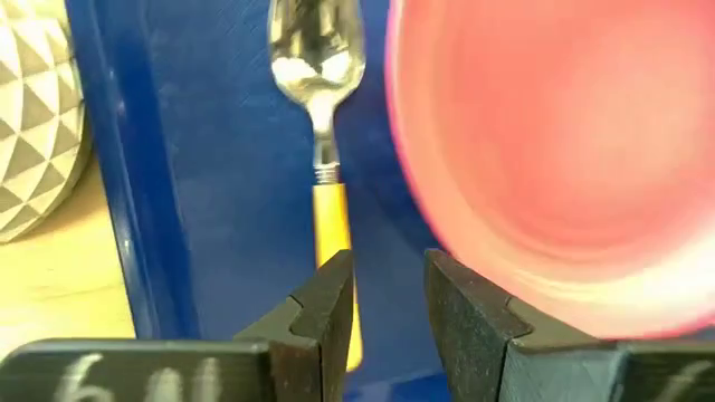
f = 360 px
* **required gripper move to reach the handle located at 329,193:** left by 2.5 cm / up by 0.1 cm / forward by 6.7 cm
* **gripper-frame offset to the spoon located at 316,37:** left by 2.9 cm / up by 7.0 cm / forward by 7.7 cm
